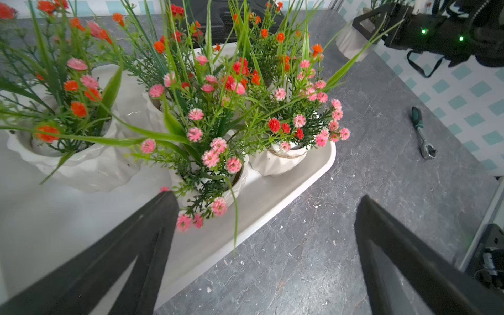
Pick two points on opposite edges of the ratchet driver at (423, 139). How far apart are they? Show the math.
Physical size ≈ 14.9 cm
Edges: (411, 109), (431, 159)
Size in the image = √((431 − 411)² + (159 − 109)²) = 54 px
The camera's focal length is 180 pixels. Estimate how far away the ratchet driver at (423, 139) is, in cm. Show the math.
Distance = focal length × physical size ÷ size in the image = 180 × 14.9 ÷ 54 = 49.7 cm
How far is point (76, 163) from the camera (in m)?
0.17
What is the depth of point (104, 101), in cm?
15.3
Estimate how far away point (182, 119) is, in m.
0.14
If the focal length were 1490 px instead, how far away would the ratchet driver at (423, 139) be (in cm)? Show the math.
Distance = focal length × physical size ÷ size in the image = 1490 × 14.9 ÷ 54 = 411.1 cm
